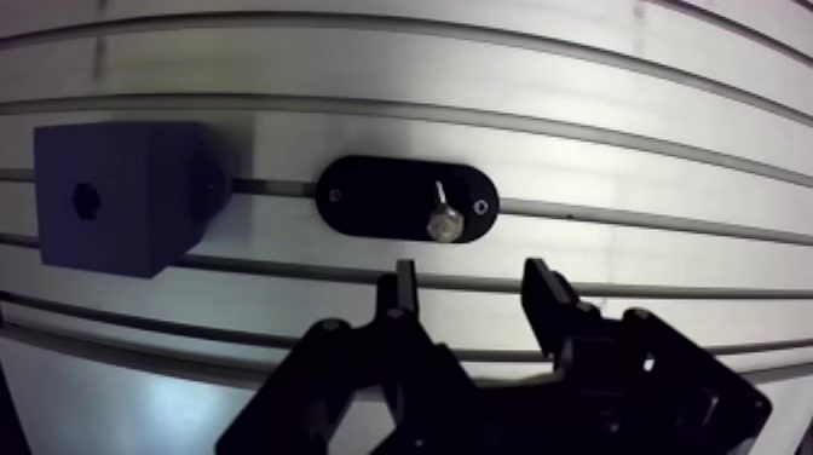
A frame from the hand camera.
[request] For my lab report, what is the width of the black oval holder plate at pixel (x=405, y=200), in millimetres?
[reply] 45 millimetres
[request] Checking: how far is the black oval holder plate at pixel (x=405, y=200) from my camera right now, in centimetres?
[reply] 25.6 centimetres
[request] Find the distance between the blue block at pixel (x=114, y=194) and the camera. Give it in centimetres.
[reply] 19.4 centimetres
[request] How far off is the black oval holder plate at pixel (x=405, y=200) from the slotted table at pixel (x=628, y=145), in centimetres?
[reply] 15.1 centimetres
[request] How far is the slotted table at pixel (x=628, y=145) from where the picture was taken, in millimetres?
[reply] 268 millimetres
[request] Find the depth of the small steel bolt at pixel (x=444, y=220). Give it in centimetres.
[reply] 21.7 centimetres
